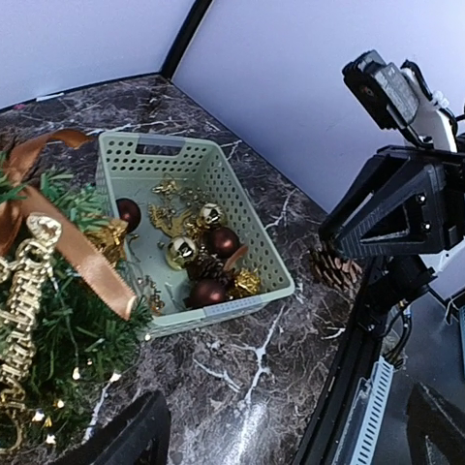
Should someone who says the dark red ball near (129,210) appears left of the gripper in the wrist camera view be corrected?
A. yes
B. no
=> B
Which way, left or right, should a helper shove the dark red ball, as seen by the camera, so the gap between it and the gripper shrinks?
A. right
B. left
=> A
